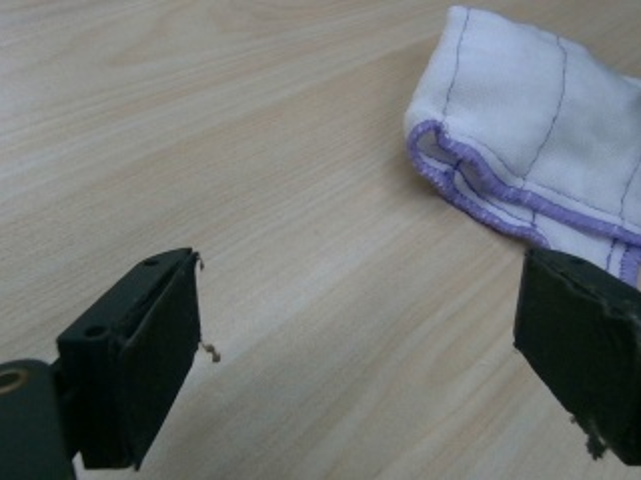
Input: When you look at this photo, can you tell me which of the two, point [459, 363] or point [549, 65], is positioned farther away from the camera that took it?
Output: Point [549, 65]
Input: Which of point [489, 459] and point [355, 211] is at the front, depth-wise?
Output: Point [489, 459]
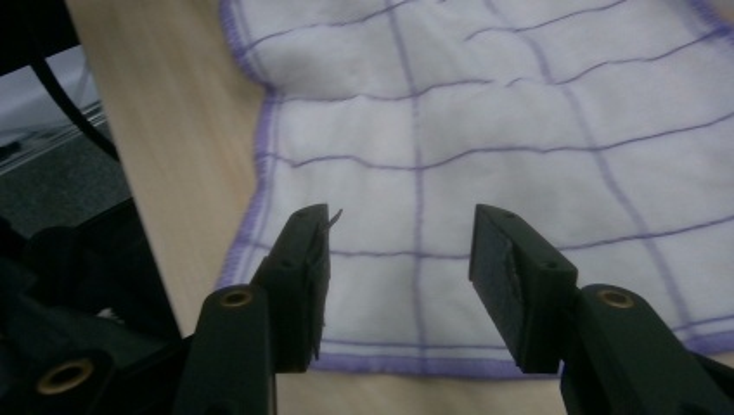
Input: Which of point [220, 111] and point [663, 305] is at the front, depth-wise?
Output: Point [663, 305]
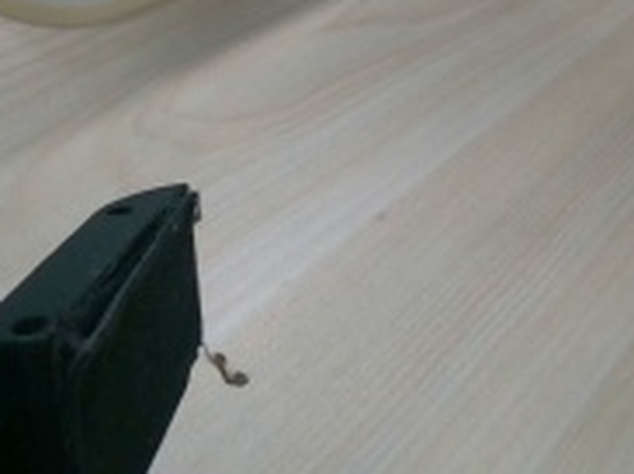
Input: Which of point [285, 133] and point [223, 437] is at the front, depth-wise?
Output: Point [223, 437]
